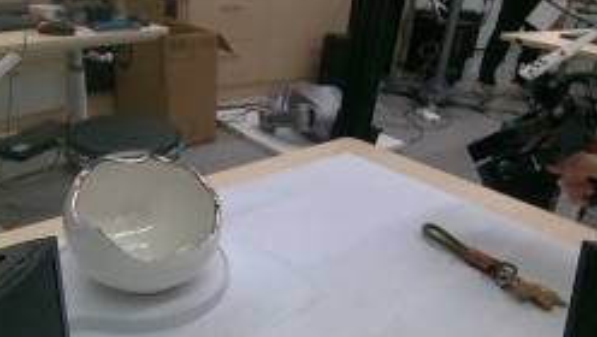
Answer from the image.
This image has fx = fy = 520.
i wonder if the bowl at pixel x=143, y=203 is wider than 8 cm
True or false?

True

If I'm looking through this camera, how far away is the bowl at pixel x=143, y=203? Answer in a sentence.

Relative to the camera, the bowl at pixel x=143, y=203 sits at a depth of 50.1 cm.

